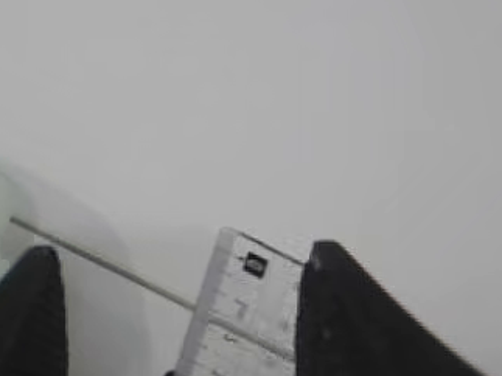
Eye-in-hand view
**Would the ruler seen at (246, 328) remain out ahead of the end effector after it moves 0.02 meters forward? Answer yes or no.**
Yes

**If I want the fingers aimed exactly at the ruler seen at (246, 328), how do I shift them without going forward?**
Right: 0.016 meters, down: 0.044 meters

